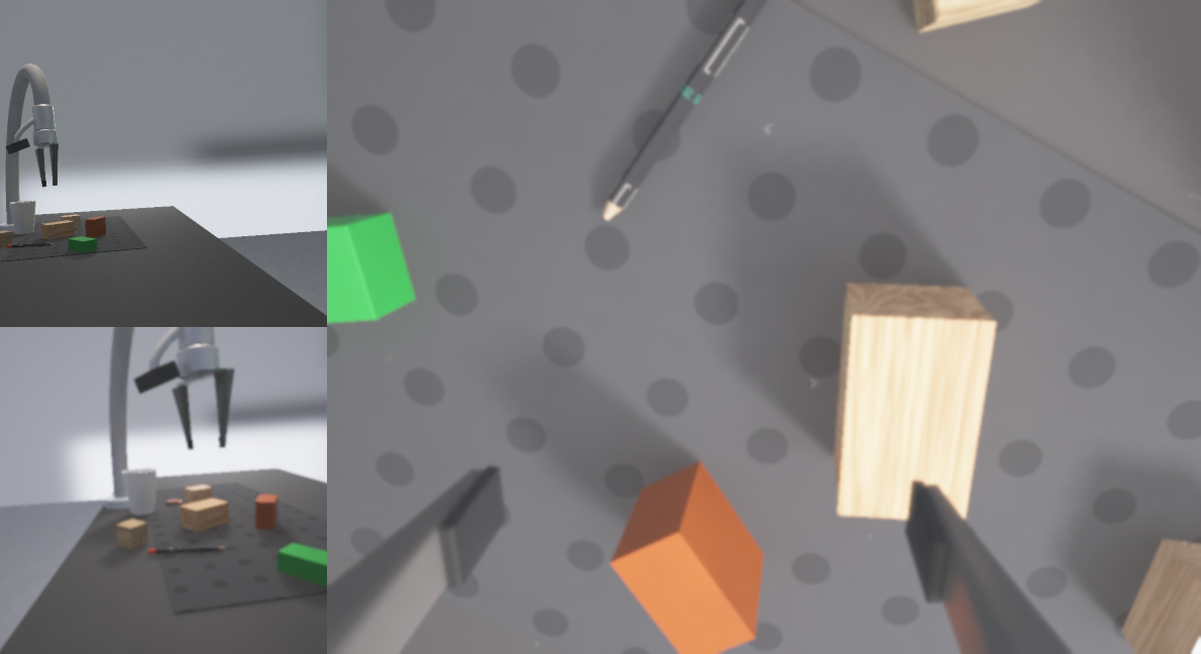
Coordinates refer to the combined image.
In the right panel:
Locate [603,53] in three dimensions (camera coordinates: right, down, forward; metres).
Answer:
(-0.056, -0.096, 0.222)

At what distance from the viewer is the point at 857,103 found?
0.729 feet

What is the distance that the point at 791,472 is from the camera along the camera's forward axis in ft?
0.904

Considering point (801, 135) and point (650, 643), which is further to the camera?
point (650, 643)

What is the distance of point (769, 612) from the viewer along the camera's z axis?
0.303 metres

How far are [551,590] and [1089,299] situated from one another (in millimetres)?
274

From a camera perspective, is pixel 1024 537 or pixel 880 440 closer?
pixel 880 440

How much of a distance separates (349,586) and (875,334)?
0.160 meters

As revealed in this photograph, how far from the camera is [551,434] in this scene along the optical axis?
27.7 cm

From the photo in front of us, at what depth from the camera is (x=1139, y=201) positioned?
0.745ft

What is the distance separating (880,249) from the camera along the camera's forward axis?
239 millimetres

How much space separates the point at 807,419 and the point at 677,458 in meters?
0.060

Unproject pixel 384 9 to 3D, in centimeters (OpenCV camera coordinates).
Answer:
(-13.3, -11.1, 22.2)

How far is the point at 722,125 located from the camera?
22.8cm

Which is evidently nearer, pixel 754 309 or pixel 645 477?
pixel 754 309

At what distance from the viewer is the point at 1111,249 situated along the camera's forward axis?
23.4cm

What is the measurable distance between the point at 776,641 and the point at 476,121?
0.873 ft
